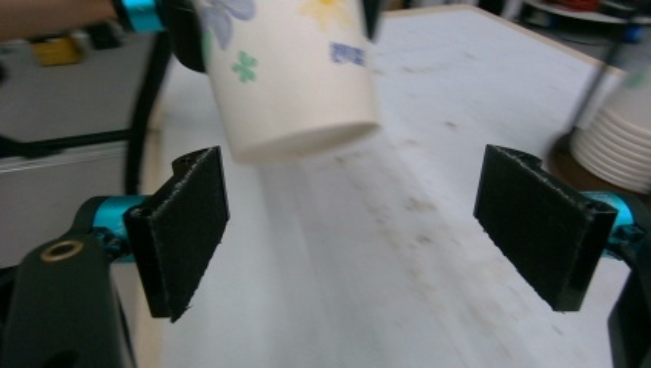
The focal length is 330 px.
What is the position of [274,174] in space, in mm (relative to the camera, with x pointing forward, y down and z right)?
(268, -8, -41)

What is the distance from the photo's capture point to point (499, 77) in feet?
1.27

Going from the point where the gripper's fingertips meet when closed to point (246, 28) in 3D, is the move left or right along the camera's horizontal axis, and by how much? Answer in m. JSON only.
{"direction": "left", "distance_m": 0.032}

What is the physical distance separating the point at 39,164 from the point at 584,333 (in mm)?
1587

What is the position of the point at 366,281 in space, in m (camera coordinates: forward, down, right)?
(0.197, 0.058, 0.024)

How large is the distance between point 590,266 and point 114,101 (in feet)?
6.05

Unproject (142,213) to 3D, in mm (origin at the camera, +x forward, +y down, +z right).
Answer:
(66, 6, -36)

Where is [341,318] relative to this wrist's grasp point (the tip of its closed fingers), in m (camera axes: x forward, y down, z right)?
(0.068, 0.066, 0.000)

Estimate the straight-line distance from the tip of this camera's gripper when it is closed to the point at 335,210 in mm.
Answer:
126

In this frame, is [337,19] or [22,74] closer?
[337,19]

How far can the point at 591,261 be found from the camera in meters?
0.07

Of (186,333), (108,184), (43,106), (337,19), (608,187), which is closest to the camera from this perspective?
(337,19)

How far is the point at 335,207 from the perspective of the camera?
240 millimetres

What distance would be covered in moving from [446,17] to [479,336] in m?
0.53

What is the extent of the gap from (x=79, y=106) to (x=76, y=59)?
2.059 feet

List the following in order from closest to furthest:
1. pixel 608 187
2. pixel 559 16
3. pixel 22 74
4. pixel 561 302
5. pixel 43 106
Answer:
1. pixel 561 302
2. pixel 608 187
3. pixel 43 106
4. pixel 22 74
5. pixel 559 16

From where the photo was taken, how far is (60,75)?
5.760ft

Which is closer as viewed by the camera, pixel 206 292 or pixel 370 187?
pixel 206 292

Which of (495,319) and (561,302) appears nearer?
(561,302)

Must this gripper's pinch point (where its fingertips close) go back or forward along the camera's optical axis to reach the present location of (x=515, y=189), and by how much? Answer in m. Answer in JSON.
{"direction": "back", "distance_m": 0.027}

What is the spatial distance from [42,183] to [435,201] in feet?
4.57

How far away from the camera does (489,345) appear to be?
0.17 metres

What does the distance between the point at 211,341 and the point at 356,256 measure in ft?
0.31

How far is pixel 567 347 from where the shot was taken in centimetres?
16.7

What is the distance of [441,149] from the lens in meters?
0.29

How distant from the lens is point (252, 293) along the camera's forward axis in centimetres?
19.1

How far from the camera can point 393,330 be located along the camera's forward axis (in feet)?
0.57
